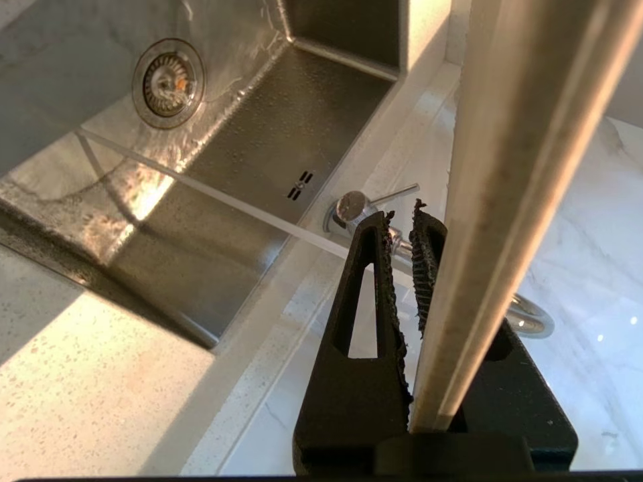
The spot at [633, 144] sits 24.3 in from the camera.
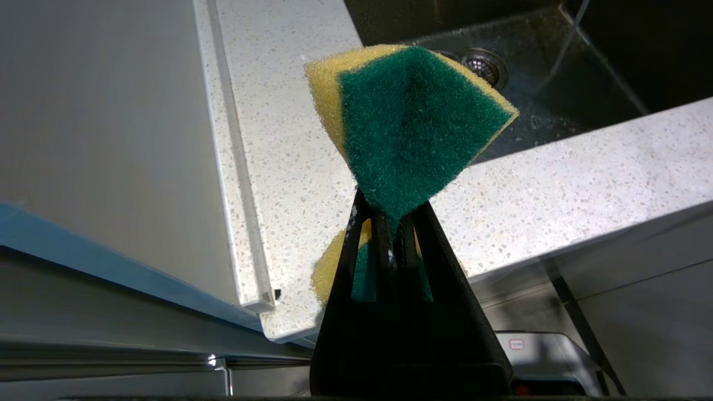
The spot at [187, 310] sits 9.2 in from the camera.
